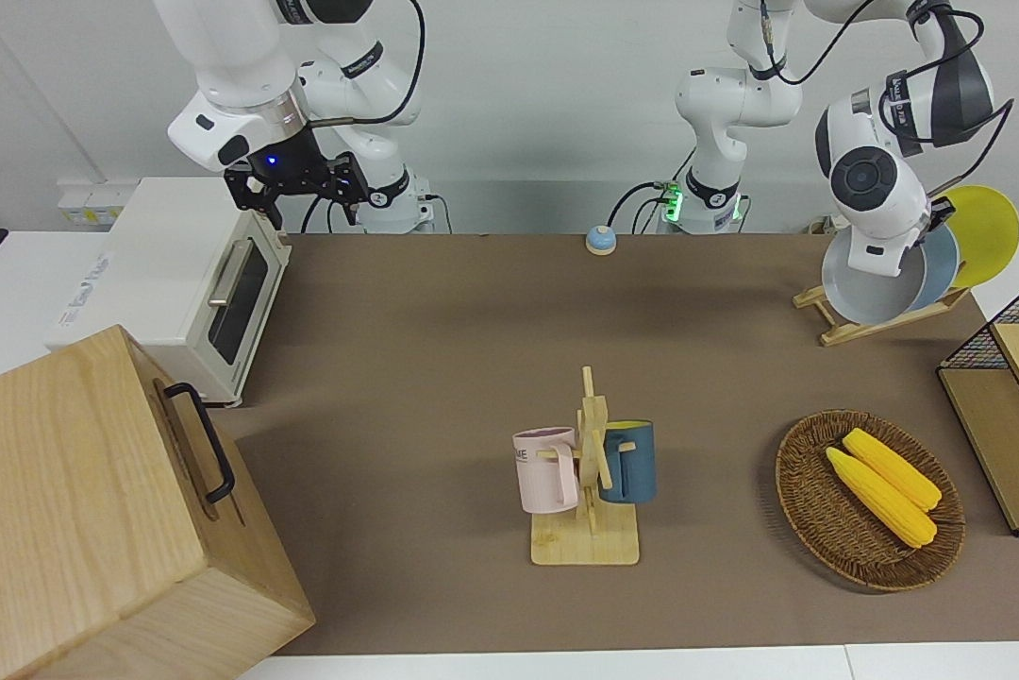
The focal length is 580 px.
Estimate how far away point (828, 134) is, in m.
0.725
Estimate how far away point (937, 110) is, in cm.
65.1
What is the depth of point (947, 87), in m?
0.640
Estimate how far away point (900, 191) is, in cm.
65.9
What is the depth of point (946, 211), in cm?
83.7
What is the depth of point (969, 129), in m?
0.655
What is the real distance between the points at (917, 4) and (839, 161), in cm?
21.4
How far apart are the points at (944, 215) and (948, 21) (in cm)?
28.4
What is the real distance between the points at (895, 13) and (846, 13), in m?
0.059
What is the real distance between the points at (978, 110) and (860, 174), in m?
0.137
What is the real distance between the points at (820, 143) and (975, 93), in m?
0.162
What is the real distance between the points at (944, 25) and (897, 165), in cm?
18.0
